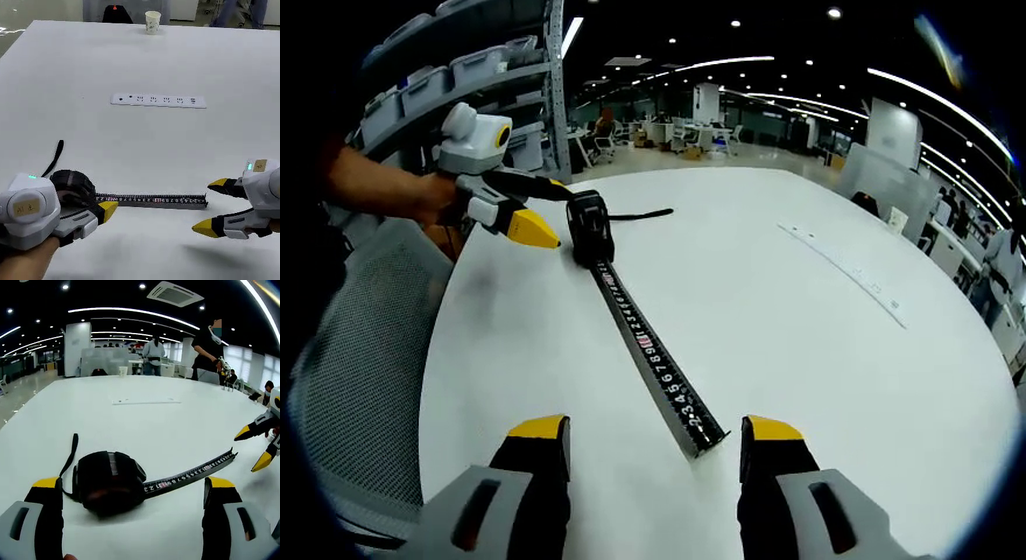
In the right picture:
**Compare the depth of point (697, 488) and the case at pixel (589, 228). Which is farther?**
the case at pixel (589, 228)

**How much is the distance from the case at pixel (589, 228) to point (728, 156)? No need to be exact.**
around 492 centimetres

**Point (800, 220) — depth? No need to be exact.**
around 44 centimetres

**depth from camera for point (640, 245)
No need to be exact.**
around 34 centimetres

